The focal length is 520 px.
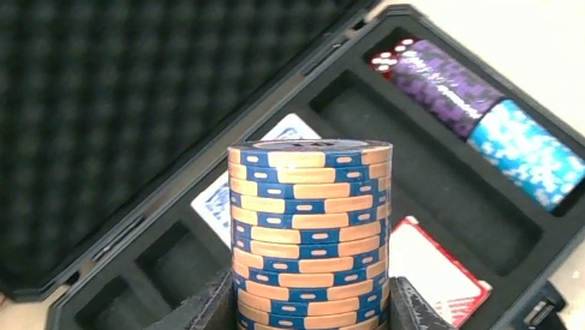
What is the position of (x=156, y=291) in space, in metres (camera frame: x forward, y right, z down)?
(0.331, -0.085, 0.080)

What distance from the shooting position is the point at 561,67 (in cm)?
39.3

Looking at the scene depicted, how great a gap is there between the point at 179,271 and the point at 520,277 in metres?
0.219

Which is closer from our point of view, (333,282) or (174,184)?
(333,282)

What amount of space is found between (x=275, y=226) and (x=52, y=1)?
0.280m

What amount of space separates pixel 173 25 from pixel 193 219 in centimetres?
12.8

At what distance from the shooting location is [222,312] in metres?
0.114

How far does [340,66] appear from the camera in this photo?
1.213ft

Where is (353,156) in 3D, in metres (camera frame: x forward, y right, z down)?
(0.109, 0.013, -0.002)

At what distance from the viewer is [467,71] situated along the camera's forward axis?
337 mm

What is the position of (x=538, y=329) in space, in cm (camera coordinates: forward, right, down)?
(28.6, 14.5, 9.7)

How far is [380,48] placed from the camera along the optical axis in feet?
1.231

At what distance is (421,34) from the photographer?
1.213ft

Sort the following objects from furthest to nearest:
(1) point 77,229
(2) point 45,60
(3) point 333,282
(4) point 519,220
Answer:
1. (1) point 77,229
2. (2) point 45,60
3. (4) point 519,220
4. (3) point 333,282

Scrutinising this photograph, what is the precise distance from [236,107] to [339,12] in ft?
0.346

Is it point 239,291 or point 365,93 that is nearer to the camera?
point 239,291

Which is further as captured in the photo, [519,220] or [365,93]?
[365,93]

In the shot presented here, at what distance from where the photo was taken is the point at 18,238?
34.5 cm

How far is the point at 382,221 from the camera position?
118mm

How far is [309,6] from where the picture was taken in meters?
0.384

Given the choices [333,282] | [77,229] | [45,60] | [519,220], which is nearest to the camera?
[333,282]

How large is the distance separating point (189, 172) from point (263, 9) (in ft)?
0.411

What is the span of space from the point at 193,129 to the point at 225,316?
0.865 ft
